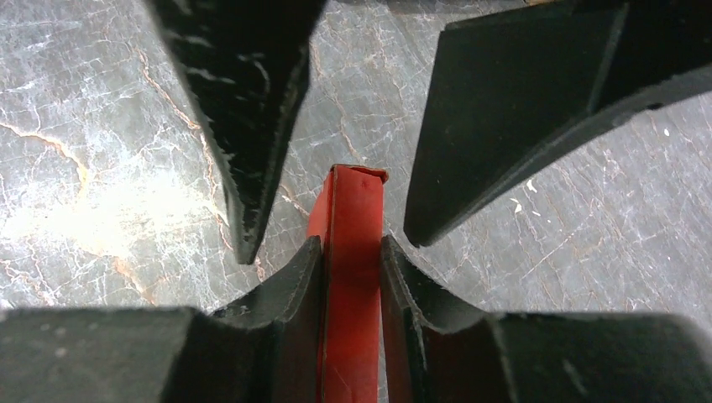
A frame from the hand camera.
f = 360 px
[INFO] depth of the point at (x=627, y=49) (centimetres): 7.0
[INFO] distance camera to the point at (x=468, y=59) (centimetres): 10.8
[INFO] nearer item, the point at (x=389, y=54) vs the point at (x=357, y=222): point at (x=357, y=222)
[INFO] closest to lens, the point at (x=149, y=195) or the point at (x=394, y=201): point at (x=149, y=195)
